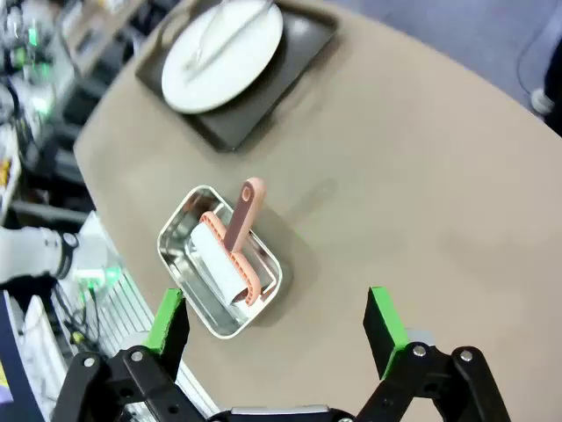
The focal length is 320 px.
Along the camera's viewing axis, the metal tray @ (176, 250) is 45cm out.
